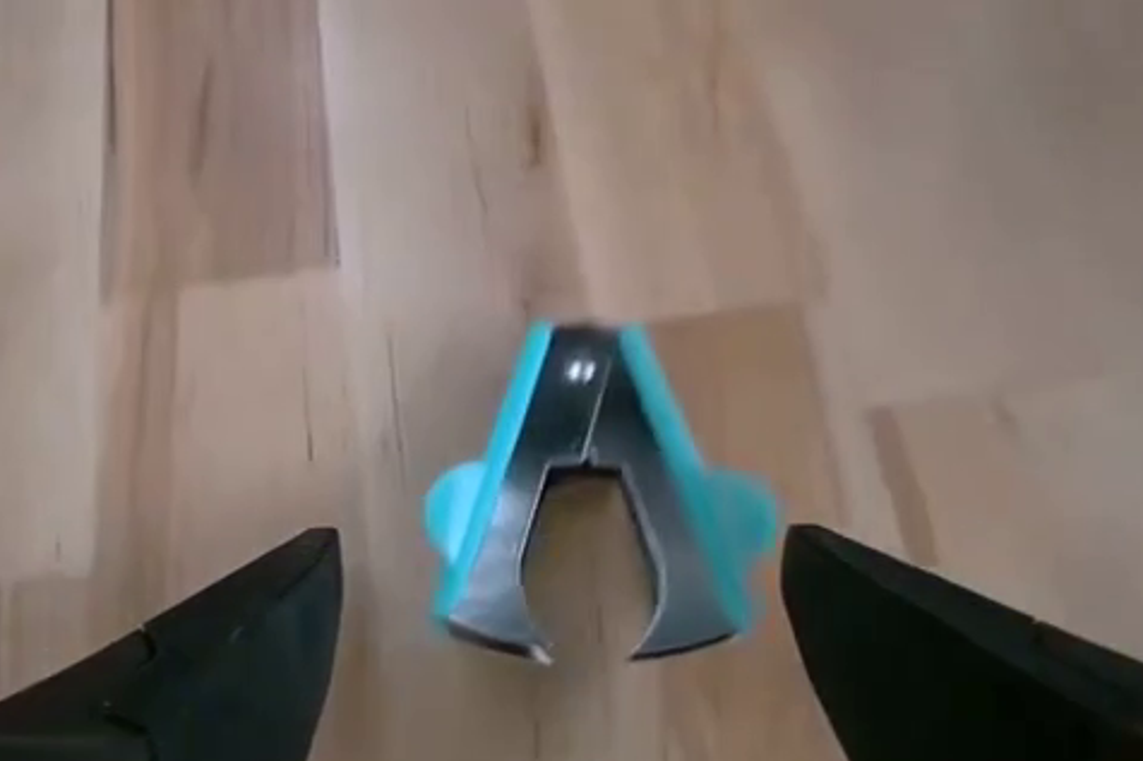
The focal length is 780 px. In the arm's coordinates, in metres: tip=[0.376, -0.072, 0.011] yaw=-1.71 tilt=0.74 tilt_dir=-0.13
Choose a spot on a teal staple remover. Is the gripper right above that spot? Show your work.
Teal staple remover: at (623, 438)
Where the gripper would land: (567, 580)
Offset right in the image ≈ 0.008 m
Offset up in the image ≈ 0.018 m
Image right, in the arm's axes = (cos(yaw), sin(yaw)) = (cos(-1.71), sin(-1.71)) = (-0.139, -0.990)
Image up, in the arm's axes = (-sin(yaw), cos(yaw)) = (0.990, -0.139)
Move = offset right × image right + offset up × image up = 0.008 × (-0.139, -0.990) + 0.018 × (0.990, -0.139) = (0.017, -0.010) m
Goal = tip + move = (0.376, -0.072) + (0.017, -0.010) = (0.393, -0.082) m
Distance to move = √(0.017² + (-0.010)²) = 0.01972 m
Lined up (within 0.02 m)? 0.01972 < 0.02, so yes
